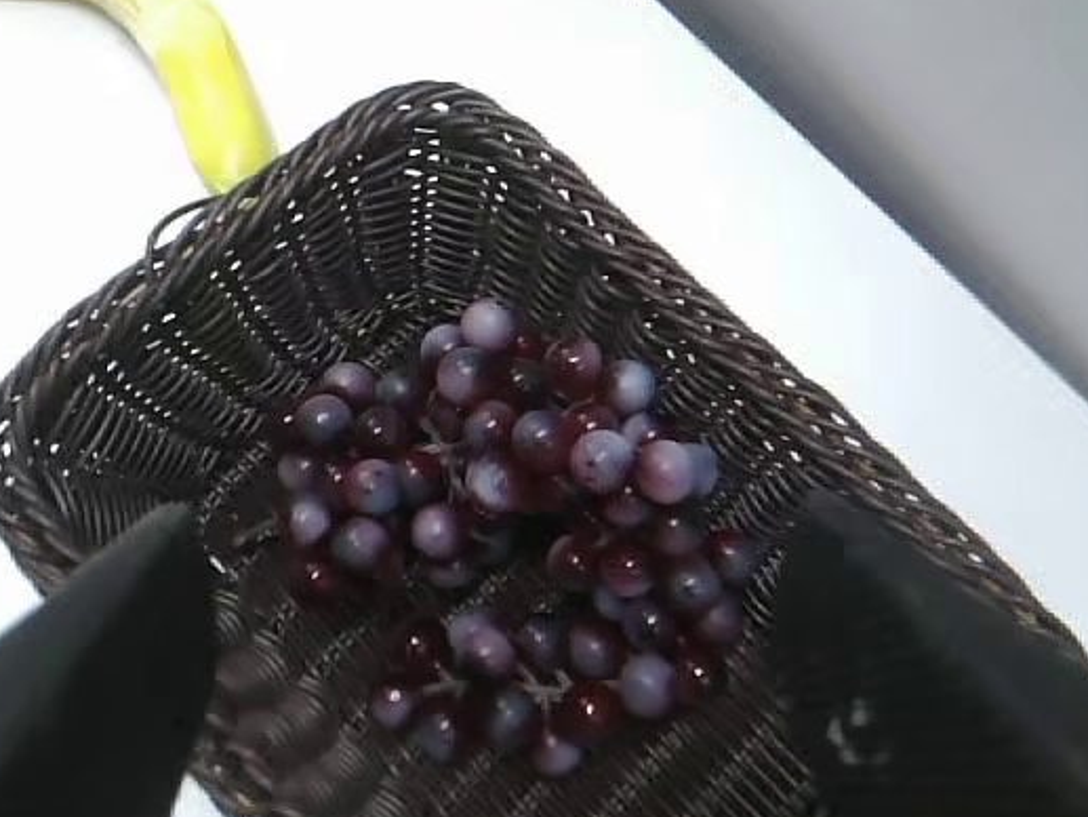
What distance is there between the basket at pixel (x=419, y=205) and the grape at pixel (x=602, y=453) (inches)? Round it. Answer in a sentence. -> The basket at pixel (x=419, y=205) and the grape at pixel (x=602, y=453) sit about 4 in from each other.
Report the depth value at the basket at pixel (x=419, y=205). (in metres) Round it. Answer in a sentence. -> The basket at pixel (x=419, y=205) sits 0.35 m from the camera.
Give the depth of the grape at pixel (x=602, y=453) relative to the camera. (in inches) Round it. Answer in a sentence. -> The grape at pixel (x=602, y=453) appears at a camera distance of 12 in.
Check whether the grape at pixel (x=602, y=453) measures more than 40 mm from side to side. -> No
